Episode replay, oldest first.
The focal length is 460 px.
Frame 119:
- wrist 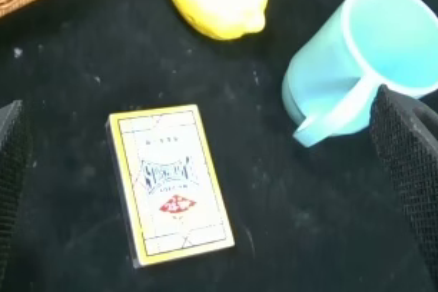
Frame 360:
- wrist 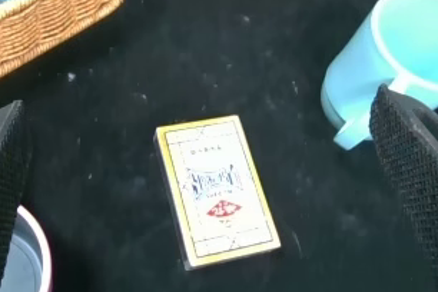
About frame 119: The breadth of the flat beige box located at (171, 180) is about 6.1 centimeters.
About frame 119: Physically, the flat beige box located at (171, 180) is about 9.6 centimeters in length.
